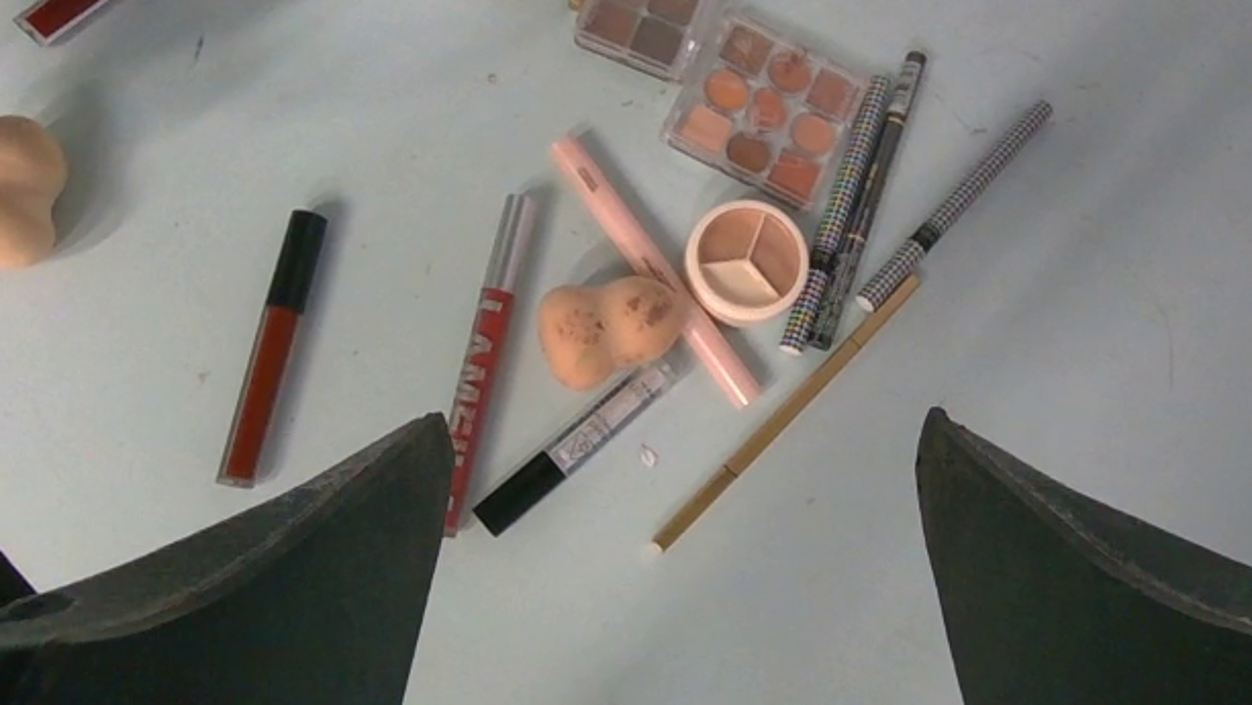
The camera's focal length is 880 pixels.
Q: Would pushing the round compact at (744, 260) to the right, as seen from the camera, move it toward the makeup at (305, 229)?
A: No.
Q: Suppose a straight sweep across the picture passes the pencil at (864, 332) and then the makeup at (305, 229). Does it end on the left or right side?
A: Left.
